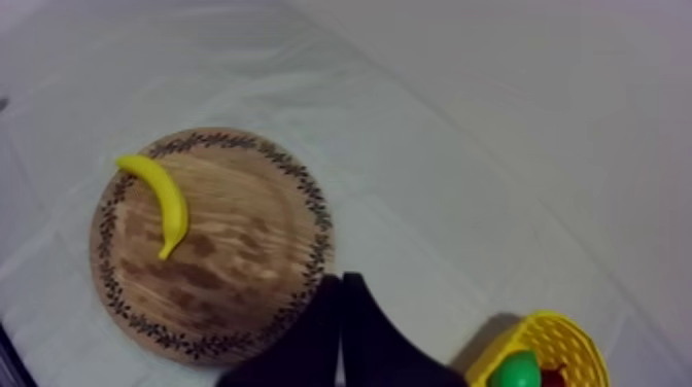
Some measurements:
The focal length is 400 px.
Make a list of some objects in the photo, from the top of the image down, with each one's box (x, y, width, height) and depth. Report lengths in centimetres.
round wooden board: [90, 129, 243, 235], 46.0 cm
yellow banana: [116, 154, 72, 105], 43.0 cm
yellow basket: [464, 311, 145, 76], 42.7 cm

